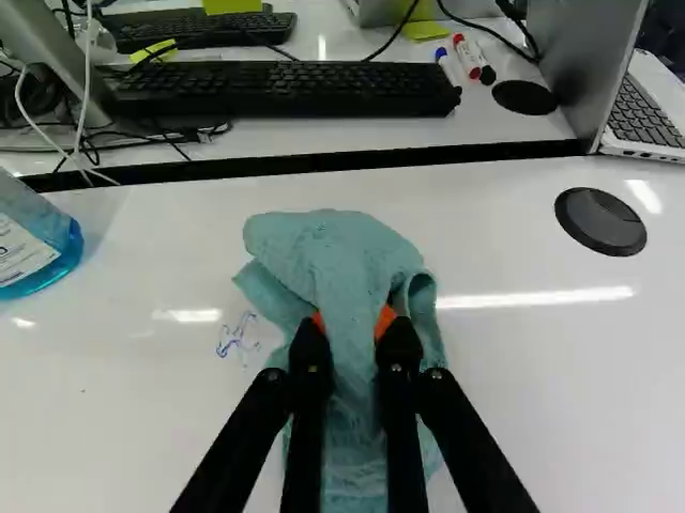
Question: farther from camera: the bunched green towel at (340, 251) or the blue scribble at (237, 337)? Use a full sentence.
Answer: Comparing the blue scribble at (237, 337) and the bunched green towel at (340, 251), the more distant object is the blue scribble.

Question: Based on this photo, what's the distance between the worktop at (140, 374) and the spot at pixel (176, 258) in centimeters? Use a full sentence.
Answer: The worktop at (140, 374) and the spot at pixel (176, 258) are 10.5 centimeters apart.

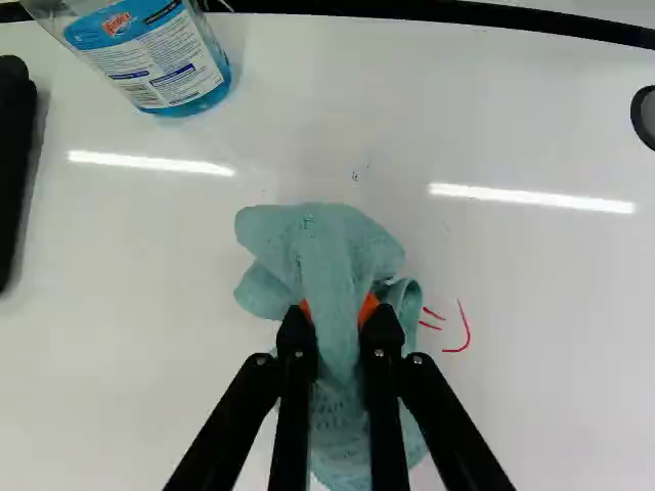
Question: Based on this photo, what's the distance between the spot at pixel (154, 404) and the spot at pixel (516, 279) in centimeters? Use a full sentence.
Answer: The spot at pixel (154, 404) and the spot at pixel (516, 279) are 41.6 centimeters apart.

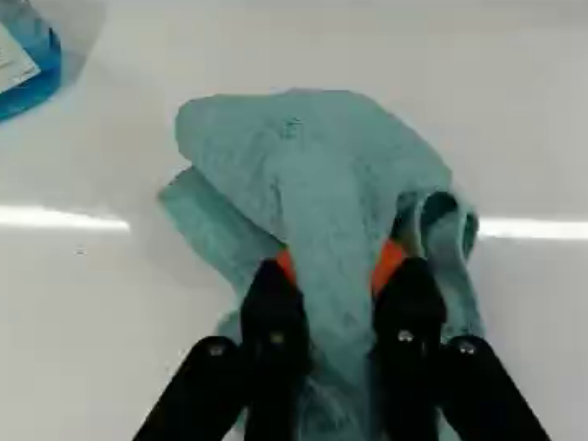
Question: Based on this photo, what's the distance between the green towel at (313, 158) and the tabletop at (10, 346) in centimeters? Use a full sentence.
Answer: The green towel at (313, 158) and the tabletop at (10, 346) are 19.3 centimeters apart.

